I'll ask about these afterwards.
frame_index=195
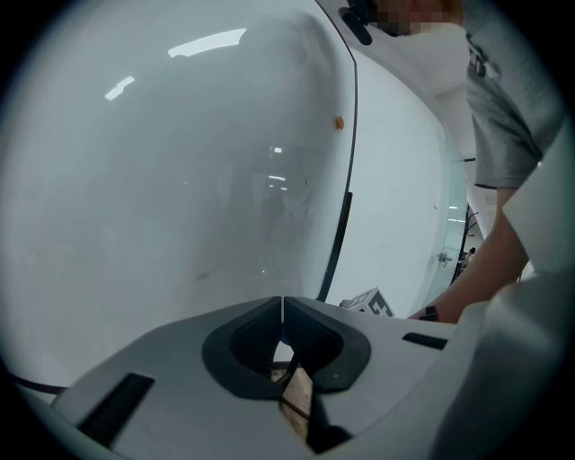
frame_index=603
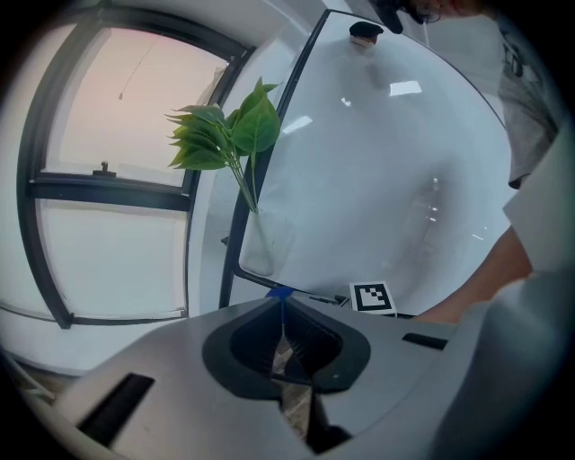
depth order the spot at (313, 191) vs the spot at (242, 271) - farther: The spot at (242, 271)
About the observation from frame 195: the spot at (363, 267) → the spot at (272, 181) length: 757 mm
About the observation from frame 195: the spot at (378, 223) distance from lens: 662 mm
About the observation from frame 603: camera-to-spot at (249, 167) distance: 241 mm
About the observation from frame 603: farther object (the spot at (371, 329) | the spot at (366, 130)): The spot at (366, 130)
